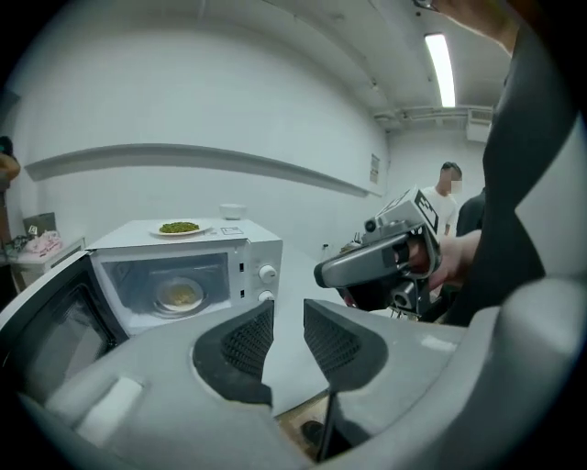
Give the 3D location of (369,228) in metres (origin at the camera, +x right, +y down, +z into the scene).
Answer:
(0.117, -0.008, 0.192)

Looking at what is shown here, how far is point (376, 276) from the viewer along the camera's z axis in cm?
11.9

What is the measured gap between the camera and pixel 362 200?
8.372ft

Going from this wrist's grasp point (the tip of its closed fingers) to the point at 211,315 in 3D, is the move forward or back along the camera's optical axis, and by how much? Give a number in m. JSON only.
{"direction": "back", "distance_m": 0.035}

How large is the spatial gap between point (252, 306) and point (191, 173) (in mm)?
1419

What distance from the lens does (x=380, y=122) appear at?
214.5 cm

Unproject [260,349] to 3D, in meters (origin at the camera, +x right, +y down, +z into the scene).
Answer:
(-0.023, 0.088, 0.086)

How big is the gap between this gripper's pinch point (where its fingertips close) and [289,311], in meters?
0.38

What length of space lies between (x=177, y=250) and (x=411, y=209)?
381mm

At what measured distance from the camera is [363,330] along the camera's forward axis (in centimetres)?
5.9

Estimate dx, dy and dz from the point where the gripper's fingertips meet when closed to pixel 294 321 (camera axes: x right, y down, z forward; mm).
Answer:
(4, 220, 277)

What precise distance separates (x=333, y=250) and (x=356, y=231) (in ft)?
2.41

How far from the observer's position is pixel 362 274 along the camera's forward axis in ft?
0.39

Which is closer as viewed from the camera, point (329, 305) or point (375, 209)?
point (329, 305)

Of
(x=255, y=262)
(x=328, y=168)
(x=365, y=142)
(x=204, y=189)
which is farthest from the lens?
(x=365, y=142)

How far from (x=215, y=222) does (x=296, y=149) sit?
1374mm

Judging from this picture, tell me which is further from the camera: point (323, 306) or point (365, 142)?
point (365, 142)

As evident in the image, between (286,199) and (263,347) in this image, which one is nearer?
(263,347)

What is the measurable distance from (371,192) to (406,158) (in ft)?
4.19

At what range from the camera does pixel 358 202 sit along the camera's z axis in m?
2.48

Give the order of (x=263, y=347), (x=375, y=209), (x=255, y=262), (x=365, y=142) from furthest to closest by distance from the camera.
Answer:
1. (x=375, y=209)
2. (x=365, y=142)
3. (x=255, y=262)
4. (x=263, y=347)

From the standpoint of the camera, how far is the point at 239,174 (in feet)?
4.21

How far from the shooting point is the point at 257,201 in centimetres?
145.7

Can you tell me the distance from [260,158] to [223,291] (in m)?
1.29

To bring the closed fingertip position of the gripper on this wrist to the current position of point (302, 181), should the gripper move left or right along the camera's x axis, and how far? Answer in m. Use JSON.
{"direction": "right", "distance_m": 0.133}

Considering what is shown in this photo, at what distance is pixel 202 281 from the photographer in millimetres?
417

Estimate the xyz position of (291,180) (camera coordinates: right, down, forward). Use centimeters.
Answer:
(0.1, -64.5, 161.0)
